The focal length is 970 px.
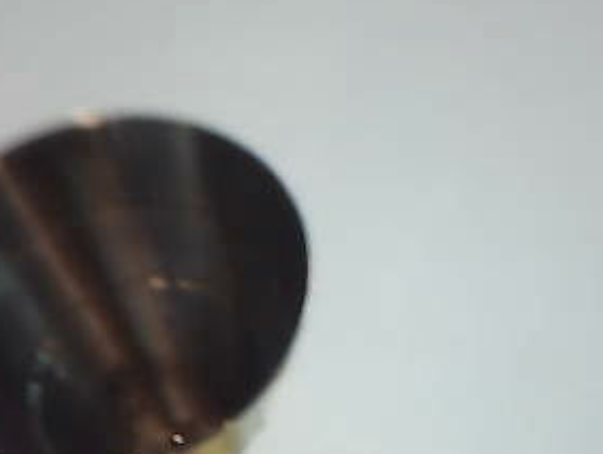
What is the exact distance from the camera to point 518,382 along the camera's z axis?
22.5 centimetres

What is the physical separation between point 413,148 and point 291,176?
0.112ft

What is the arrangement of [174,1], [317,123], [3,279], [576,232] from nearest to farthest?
[3,279]
[576,232]
[317,123]
[174,1]

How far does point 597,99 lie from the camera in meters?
0.27

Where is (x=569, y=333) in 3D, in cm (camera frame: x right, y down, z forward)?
(6.4, 2.5, 23.2)

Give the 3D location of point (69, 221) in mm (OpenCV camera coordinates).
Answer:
(-27, -1, 111)

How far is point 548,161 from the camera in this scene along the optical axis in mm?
263

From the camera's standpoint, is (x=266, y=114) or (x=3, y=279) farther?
(x=266, y=114)

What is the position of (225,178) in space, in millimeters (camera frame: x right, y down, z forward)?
(-8, -5, 107)

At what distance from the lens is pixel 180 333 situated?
0.12 meters

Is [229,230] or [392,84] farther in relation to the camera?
[392,84]

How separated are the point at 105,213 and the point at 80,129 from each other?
0.01 metres

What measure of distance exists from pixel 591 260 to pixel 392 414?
6.6 cm

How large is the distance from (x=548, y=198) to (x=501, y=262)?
2.4 cm

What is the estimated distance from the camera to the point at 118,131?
0.354 ft

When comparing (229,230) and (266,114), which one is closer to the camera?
(229,230)

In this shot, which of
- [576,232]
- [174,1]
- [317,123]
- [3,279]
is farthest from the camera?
[174,1]

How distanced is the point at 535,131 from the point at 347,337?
0.267 ft

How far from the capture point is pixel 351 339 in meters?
0.23

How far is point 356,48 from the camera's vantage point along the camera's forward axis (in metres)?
0.29

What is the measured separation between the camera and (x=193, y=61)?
29.2 centimetres

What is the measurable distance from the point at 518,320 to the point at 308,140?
78 millimetres

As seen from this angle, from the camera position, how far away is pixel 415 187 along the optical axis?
0.854 ft
